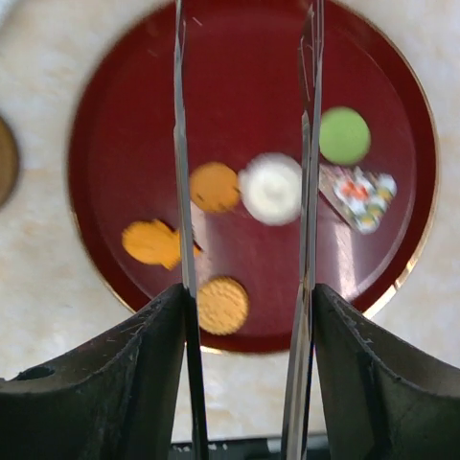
Is the green ball more or less of a hazard to an arm working on the right side of the view than to one on the left?
Answer: more
Were the green ball moved across to the gripper's other side, would it appear left of the gripper in the image?
Answer: yes
